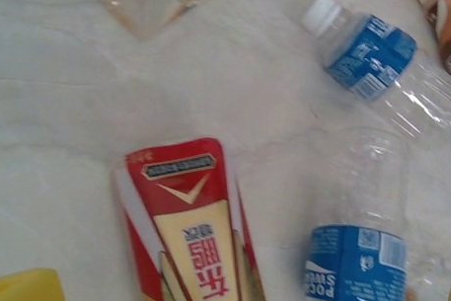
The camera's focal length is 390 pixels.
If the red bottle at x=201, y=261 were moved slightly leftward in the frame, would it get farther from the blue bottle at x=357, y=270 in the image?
yes
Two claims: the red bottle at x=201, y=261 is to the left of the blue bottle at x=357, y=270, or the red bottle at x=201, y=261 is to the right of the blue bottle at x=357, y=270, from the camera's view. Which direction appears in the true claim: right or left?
left
